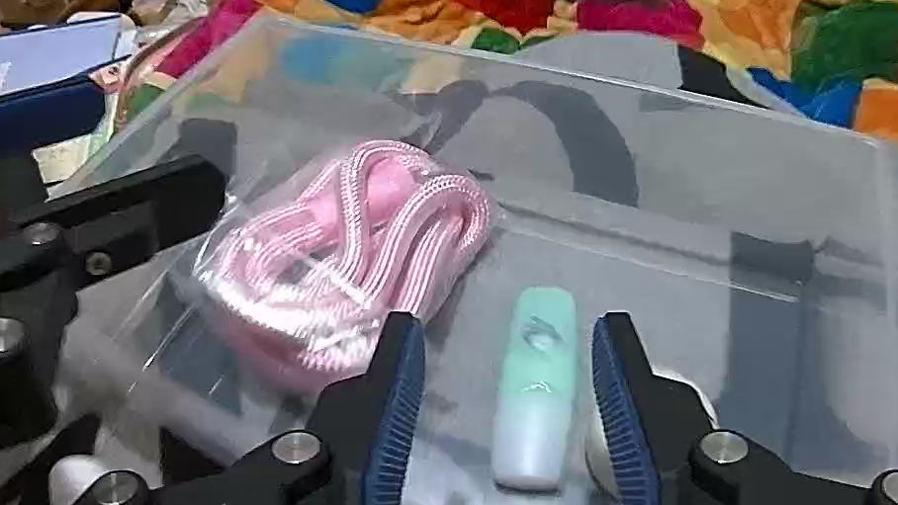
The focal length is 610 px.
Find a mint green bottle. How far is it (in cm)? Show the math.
Location: (537, 397)
Opposite edges: (497, 386), (577, 393)
Size in the image = √((577 − 497)² + (393 − 386)²) = 80 px
Actual size ≈ 2.6 cm
Depth = focal length × actual size ÷ size in the image = 610 × 2.6 ÷ 80 = 19.8 cm
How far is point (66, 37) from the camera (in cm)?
73.7
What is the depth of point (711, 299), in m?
0.225
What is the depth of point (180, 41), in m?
0.601
